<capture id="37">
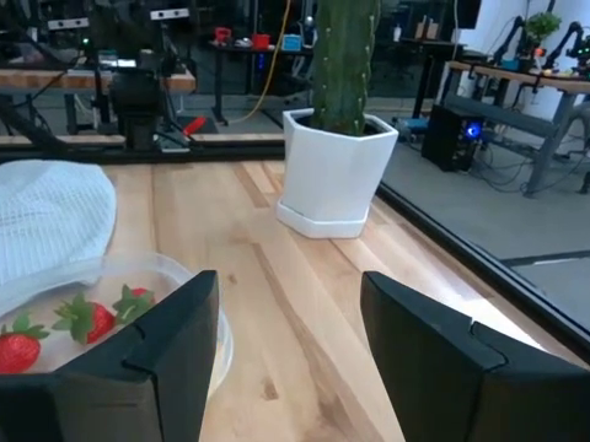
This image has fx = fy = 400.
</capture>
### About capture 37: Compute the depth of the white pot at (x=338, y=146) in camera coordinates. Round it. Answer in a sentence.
The distance from the camera to the white pot at (x=338, y=146) is 43 centimetres.

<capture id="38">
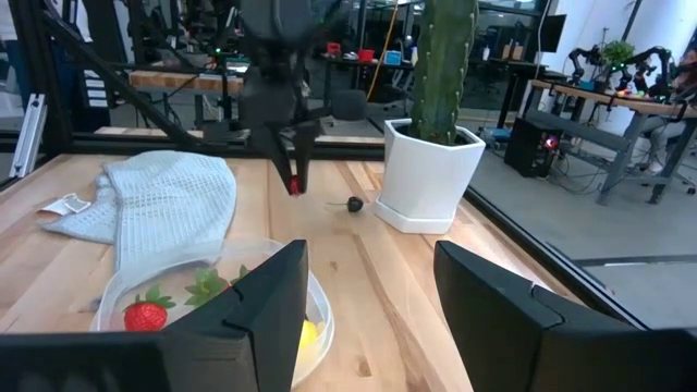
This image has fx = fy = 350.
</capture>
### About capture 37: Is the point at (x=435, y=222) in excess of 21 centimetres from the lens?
Yep.

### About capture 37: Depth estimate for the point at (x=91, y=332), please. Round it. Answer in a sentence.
Looking through the camera, the point at (x=91, y=332) is about 29 centimetres away.

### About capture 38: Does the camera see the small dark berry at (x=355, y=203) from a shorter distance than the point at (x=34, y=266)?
Nope.

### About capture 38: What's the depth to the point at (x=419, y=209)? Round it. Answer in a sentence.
Looking through the camera, the point at (x=419, y=209) is about 47 centimetres away.

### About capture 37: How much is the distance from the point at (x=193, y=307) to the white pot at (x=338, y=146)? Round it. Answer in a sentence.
The point at (x=193, y=307) and the white pot at (x=338, y=146) are 37 centimetres apart.

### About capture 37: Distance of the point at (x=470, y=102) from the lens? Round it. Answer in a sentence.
Measured from the camera, the point at (x=470, y=102) is 336 centimetres away.

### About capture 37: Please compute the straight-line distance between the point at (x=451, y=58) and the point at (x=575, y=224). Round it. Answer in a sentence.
Between the point at (x=451, y=58) and the point at (x=575, y=224), the distance is 186 centimetres.

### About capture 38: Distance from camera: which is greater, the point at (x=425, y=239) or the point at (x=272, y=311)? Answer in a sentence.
Of the point at (x=425, y=239) and the point at (x=272, y=311), the camera is farther from the point at (x=425, y=239).

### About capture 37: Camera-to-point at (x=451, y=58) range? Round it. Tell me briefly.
The point at (x=451, y=58) is at a depth of 370 centimetres.

